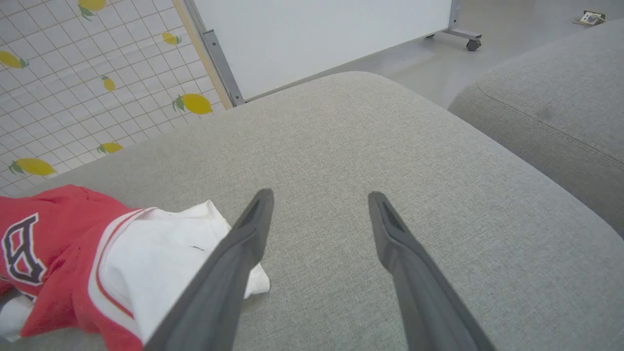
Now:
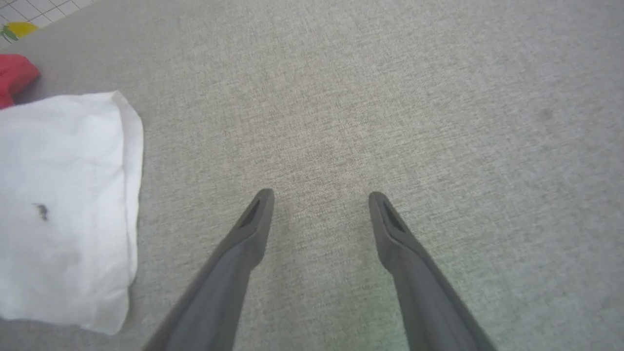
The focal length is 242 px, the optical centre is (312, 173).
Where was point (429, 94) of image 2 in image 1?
[312, 214]
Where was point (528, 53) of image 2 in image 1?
[366, 184]
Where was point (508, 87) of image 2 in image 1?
[353, 205]
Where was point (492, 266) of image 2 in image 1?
[342, 309]
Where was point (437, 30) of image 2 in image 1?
[318, 176]
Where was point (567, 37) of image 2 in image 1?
[388, 172]
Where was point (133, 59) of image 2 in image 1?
[141, 204]
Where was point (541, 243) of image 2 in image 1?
[367, 292]
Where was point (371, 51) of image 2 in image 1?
[282, 192]
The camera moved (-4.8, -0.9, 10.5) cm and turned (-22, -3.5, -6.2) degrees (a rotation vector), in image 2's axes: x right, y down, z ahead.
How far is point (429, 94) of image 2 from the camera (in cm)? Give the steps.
In image 1: (312, 214)
Lens distortion: small
Corrected for the turn = (312, 214) rotated by (22, 3.5, 6.2) degrees = (328, 121)
Shift in x = 328 − 429 = -101 px
Pixels from centre = 328 − 312 = 16 px
Depth = (focal length × move right − pixels from centre × move ahead) ÷ shift = (242 × (-4.8) − 16 × 10.5) ÷ (-101) = (-1161.6 − 168) ÷ (-101) = -1329.6 ÷ (-101) = 13.2 cm
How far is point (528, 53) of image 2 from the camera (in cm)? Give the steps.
In image 1: (366, 184)
Lens distortion: too large to triangulate
Depth by eye ≈ 13.2 cm
